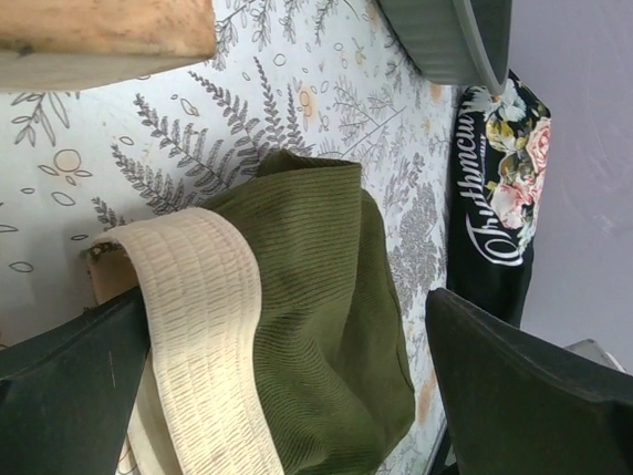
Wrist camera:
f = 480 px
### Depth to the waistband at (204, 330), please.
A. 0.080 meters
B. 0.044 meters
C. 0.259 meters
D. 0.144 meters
D.

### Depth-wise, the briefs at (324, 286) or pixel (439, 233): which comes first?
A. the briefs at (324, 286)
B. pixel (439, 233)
A.

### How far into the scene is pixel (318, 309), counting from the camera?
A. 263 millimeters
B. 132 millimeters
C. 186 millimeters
C.

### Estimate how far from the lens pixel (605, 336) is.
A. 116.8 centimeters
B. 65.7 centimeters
B.

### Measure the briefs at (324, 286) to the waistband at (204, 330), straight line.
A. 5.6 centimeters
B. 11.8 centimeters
A.

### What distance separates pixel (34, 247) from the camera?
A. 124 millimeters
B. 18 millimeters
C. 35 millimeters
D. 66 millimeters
A.

